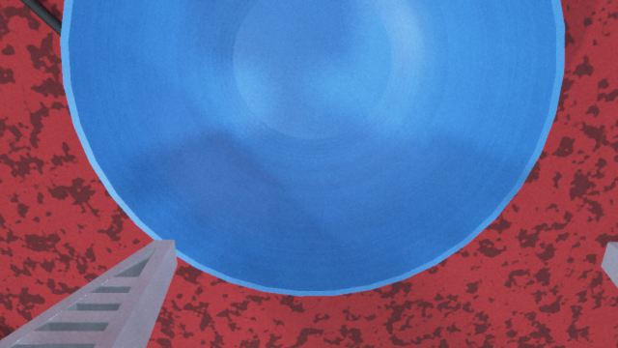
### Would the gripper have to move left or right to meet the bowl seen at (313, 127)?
left

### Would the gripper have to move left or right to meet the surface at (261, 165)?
left

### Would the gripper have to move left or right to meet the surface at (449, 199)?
right

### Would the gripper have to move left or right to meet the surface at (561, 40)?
right

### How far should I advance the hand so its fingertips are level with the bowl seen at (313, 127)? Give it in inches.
6.7

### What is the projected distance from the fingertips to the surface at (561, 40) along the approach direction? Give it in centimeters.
10.7

